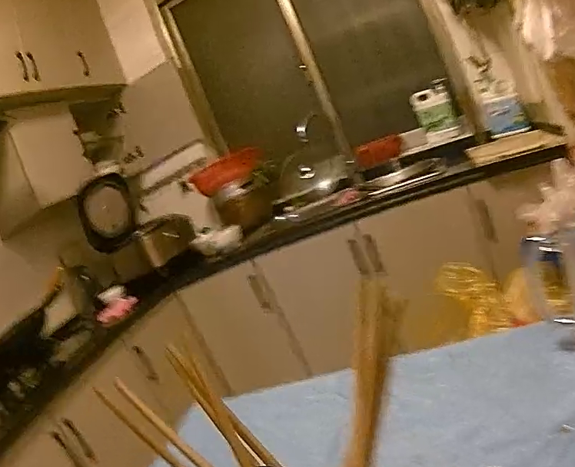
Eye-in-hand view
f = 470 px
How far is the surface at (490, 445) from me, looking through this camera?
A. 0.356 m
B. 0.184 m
A.

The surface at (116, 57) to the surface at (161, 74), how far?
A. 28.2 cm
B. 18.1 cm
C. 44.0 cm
A.

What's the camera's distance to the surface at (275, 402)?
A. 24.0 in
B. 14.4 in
A.

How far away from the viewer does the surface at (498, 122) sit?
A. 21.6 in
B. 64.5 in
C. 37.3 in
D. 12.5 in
B.

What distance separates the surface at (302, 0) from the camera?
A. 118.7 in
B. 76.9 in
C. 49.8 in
B.

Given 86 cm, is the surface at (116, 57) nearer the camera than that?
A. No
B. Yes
A.

